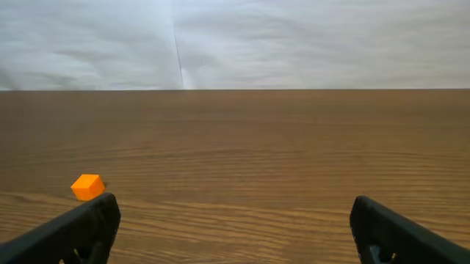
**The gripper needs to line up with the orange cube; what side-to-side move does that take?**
I'd say 8.0 in to the left.

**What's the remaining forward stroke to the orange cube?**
Close to 6.9 in.

